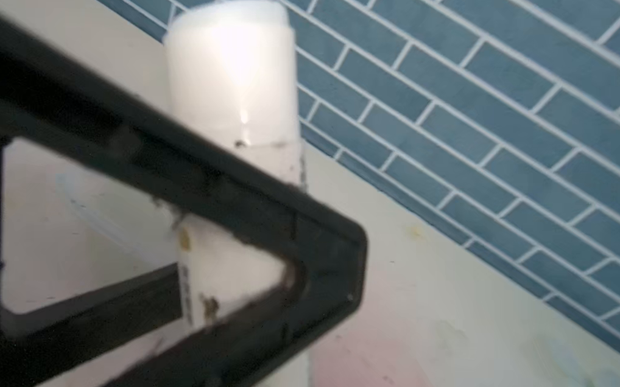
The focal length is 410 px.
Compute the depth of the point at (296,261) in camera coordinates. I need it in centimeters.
Roughly 7.0 centimetres.

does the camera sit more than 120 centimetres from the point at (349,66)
no

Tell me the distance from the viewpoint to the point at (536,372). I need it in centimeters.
50.3 centimetres from the camera.

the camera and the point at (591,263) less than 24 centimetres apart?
no

